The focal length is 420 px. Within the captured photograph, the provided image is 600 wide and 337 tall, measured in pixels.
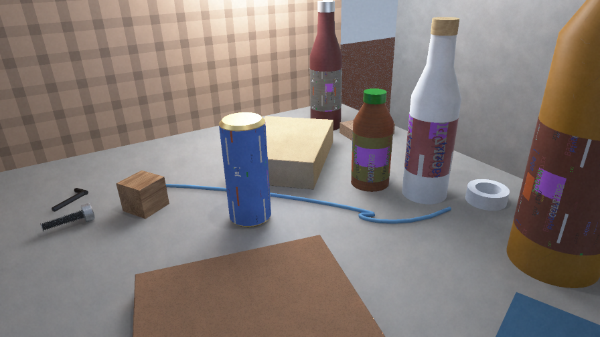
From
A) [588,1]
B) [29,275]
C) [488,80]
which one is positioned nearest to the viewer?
[588,1]

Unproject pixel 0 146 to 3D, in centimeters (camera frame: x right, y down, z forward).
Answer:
(-47.4, -3.5, 66.1)

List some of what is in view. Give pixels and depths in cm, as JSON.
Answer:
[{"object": "bottle", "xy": [433, 119], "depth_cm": 50.4}, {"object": "box", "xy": [297, 150], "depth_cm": 61.9}]

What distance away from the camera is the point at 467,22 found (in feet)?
2.768

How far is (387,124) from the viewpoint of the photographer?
55.1cm

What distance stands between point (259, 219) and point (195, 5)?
0.437 m

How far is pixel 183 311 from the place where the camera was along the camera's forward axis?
365 mm

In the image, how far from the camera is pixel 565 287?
41.0cm

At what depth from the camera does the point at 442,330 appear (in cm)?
36.7

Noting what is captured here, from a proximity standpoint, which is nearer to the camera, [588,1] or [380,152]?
[588,1]

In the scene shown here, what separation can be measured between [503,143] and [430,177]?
0.393m

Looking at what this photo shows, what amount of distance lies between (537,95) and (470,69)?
0.494 ft

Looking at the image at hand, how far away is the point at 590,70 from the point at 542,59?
46.2 centimetres

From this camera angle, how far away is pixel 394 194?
581 millimetres

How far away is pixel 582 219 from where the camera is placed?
37.7cm

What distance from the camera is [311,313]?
0.358 meters

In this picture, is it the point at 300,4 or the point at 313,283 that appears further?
the point at 300,4

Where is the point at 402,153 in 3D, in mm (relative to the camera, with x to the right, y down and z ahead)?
(172, -25, 703)
